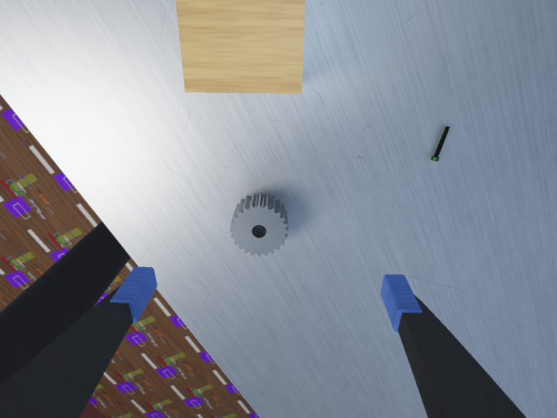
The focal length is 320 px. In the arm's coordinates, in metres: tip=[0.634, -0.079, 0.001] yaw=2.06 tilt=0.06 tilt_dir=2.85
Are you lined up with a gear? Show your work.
Gear: pixel (263, 215)
Spot straight below the gripper: (270, 223)
Gap right in the picture: about -0.005 m
Gap up in the picture: about 0.006 m
Picture right, in the arm's axes = (cos(yaw), sin(yaw)) = (cos(2.06), sin(2.06)) = (-0.470, 0.883)
Picture up, in the arm's axes = (-sin(yaw), cos(yaw)) = (-0.883, -0.470)
Move = gap right * picture right + gap up * picture up = -0.005 * (-0.470, 0.883) + 0.006 * (-0.883, -0.470) = (-0.003, -0.007) m
Target = tip + move = (0.634, -0.079) + (-0.003, -0.007) = (0.631, -0.086) m
Length of the move = sqrt((-0.003)^2 + (-0.007)^2) = 0.008 m
Lined up (within 0.02 m)? 0.008 < 0.02, so yes
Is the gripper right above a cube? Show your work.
Cube: pixel (241, 46)
Spot straight below the gripper: (270, 223)
Gap right in the picture: about -0.012 m
Gap up in the picture: about 0.099 m
Picture right, in the arm's axes = (cos(yaw), sin(yaw)) = (cos(2.06), sin(2.06)) = (-0.470, 0.883)
Picture up, in the arm's axes = (-sin(yaw), cos(yaw)) = (-0.883, -0.470)
Move = gap right * picture right + gap up * picture up = -0.012 * (-0.470, 0.883) + 0.099 * (-0.883, -0.470) = (-0.082, -0.057) m
Target = tip + move = (0.634, -0.079) + (-0.082, -0.057) = (0.552, -0.136) m
Length of the move = sqrt((-0.082)^2 + (-0.057)^2) = 0.100 m
Lined up (within 0.02 m)? 0.100 >= 0.02, so no
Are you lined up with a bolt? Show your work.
Bolt: pixel (440, 145)
Spot straight below the gripper: (270, 223)
Gap right in the picture: about 0.105 m
Gap up in the picture: about 0.047 m
Picture right, in the arm's axes = (cos(yaw), sin(yaw)) = (cos(2.06), sin(2.06)) = (-0.470, 0.883)
Picture up, in the arm's axes = (-sin(yaw), cos(yaw)) = (-0.883, -0.470)
Move = gap right * picture right + gap up * picture up = 0.105 * (-0.470, 0.883) + 0.047 * (-0.883, -0.470) = (-0.091, 0.071) m
Target = tip + move = (0.634, -0.079) + (-0.091, 0.071) = (0.543, -0.008) m
Length of the move = sqrt((-0.091)^2 + 0.071^2) = 0.115 m
Lined up (within 0.02 m)? 0.115 >= 0.02, so no
